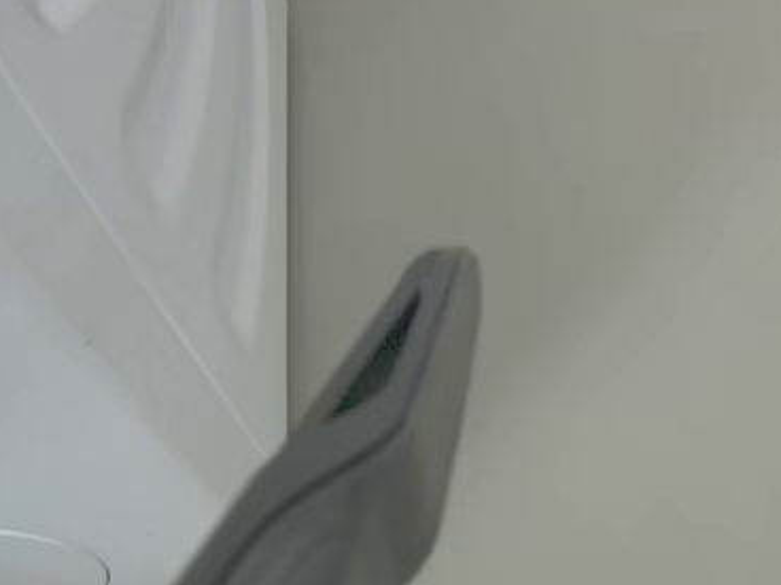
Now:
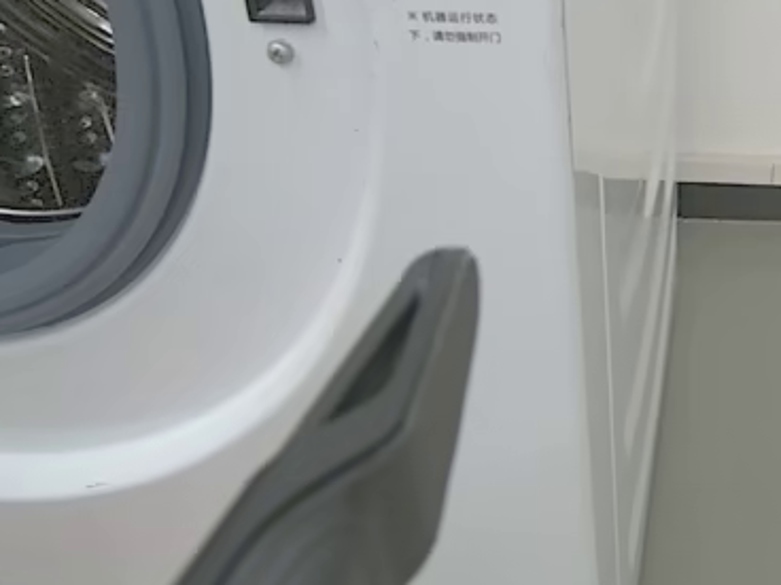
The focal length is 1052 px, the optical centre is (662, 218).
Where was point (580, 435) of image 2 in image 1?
out of view
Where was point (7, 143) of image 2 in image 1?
out of view
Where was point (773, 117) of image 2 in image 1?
out of view
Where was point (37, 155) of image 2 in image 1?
out of view
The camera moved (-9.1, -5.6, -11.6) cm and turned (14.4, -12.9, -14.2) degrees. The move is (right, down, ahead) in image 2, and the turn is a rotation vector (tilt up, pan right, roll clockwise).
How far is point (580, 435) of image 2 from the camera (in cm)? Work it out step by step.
Same point in image 1: out of view, so can't triangulate
Depth by eye ≈ 42.9 cm
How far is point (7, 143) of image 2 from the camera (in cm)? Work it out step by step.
Same point in image 1: out of view, so can't triangulate
Depth by eye ≈ 69.4 cm
